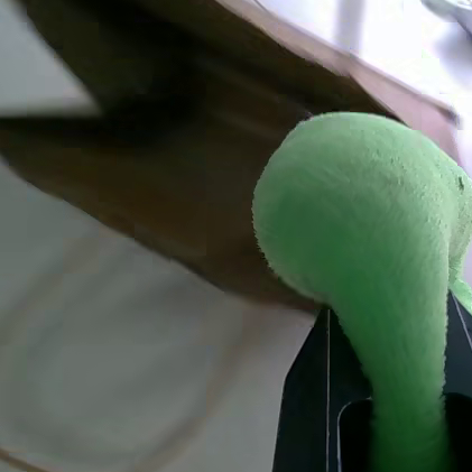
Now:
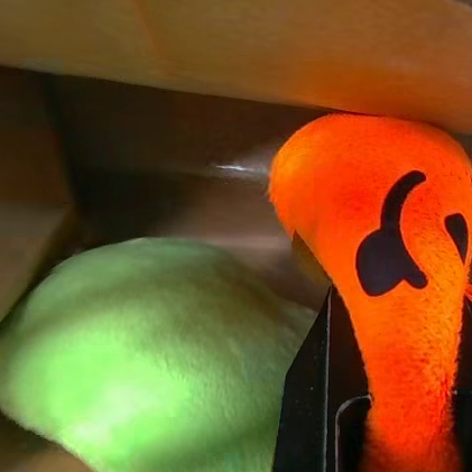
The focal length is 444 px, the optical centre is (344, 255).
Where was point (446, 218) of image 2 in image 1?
moved
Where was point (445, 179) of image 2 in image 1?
moved
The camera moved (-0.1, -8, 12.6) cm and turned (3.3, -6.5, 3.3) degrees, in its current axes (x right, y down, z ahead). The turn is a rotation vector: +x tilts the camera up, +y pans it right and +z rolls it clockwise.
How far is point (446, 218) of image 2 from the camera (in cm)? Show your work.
Same point in image 1: it moved, so can't triangulate
Depth ~ 7.8 cm
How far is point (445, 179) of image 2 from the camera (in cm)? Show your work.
Same point in image 1: it moved, so can't triangulate
Depth ~ 8.3 cm
